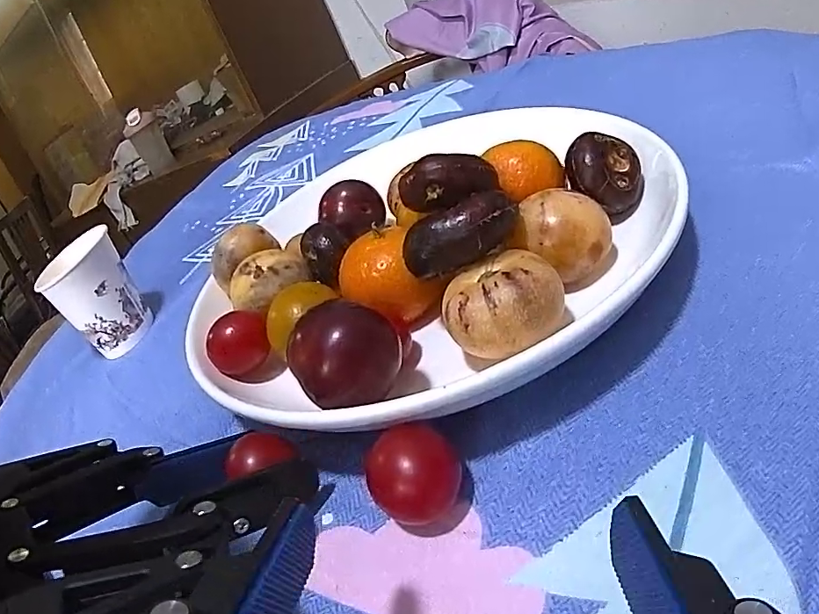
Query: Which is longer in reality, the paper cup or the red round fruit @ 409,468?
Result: The paper cup.
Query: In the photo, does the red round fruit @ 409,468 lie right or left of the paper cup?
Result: Right.
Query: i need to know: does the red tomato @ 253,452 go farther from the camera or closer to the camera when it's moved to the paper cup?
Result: Farther.
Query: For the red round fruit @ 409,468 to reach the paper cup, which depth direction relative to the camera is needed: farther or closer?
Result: Farther.
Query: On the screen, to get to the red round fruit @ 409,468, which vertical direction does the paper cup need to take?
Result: Down.
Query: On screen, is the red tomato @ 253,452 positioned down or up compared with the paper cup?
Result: Down.
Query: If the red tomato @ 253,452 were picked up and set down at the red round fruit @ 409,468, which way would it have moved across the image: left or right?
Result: Right.
